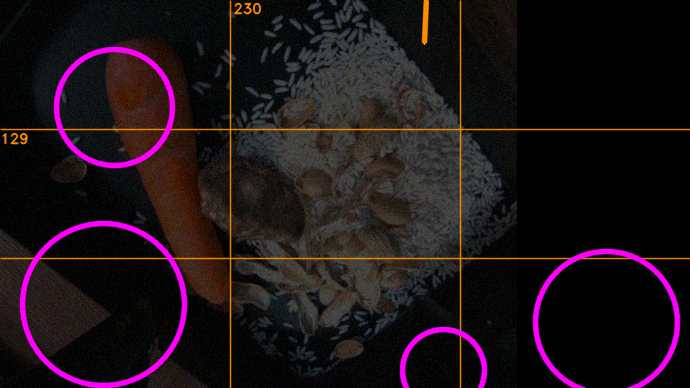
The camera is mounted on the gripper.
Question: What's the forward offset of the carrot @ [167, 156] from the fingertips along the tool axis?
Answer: Roughly 2.8 inches ahead of the tips.

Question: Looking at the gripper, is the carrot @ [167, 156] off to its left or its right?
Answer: Left!

